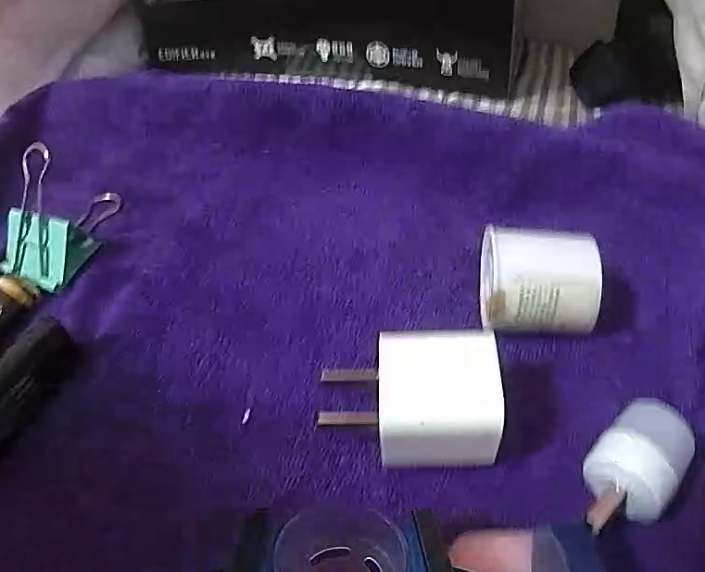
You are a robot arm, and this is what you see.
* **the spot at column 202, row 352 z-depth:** 17 centimeters
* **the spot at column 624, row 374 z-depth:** 15 centimeters
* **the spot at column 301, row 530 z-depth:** 12 centimeters
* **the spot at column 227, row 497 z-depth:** 14 centimeters
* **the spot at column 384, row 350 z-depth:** 13 centimeters
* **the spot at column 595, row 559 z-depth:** 10 centimeters
